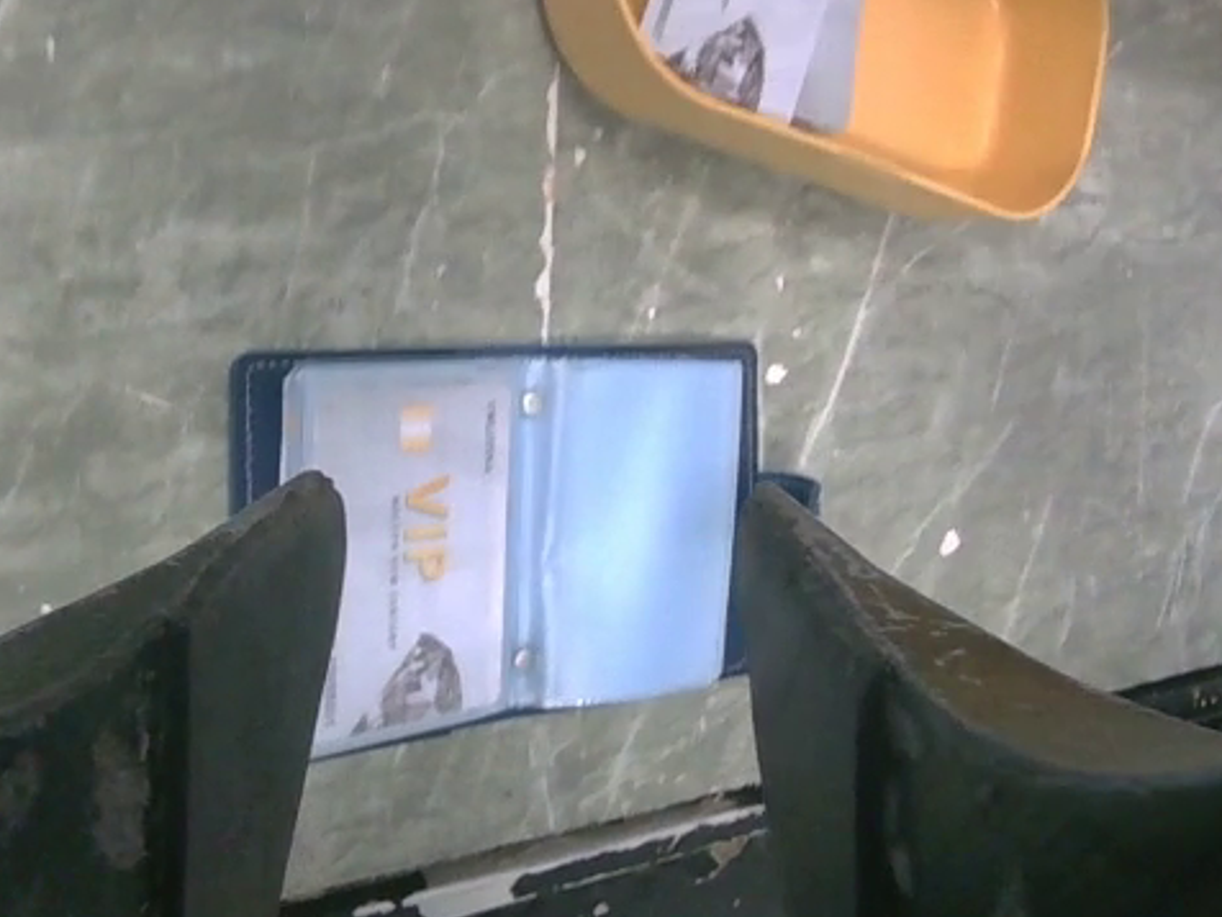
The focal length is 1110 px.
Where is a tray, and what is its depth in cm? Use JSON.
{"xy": [984, 19], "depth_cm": 38.1}
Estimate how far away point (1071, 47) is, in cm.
36.2
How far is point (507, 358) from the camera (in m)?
0.292
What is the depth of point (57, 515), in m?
0.245
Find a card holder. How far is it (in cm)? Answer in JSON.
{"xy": [537, 468], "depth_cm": 29.6}
